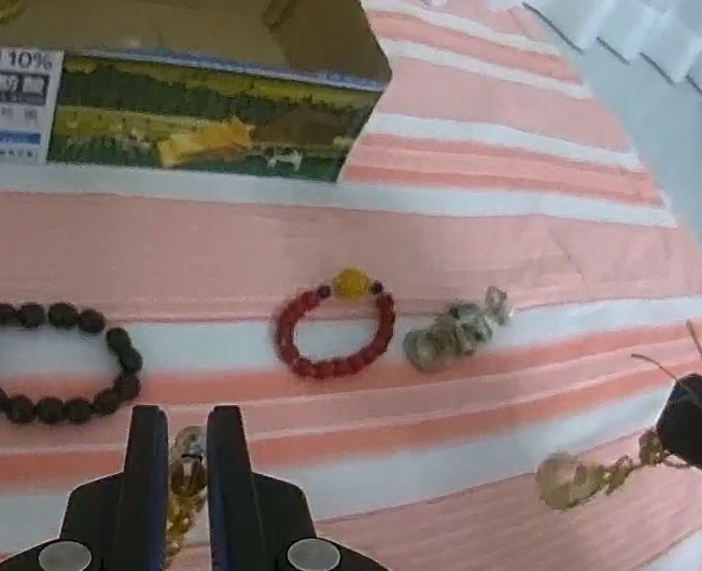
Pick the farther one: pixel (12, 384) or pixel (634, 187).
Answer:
Pixel (634, 187)
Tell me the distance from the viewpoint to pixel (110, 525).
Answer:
3.3 inches
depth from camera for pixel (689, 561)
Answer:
14.5 inches
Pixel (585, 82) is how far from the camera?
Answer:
30.3 inches
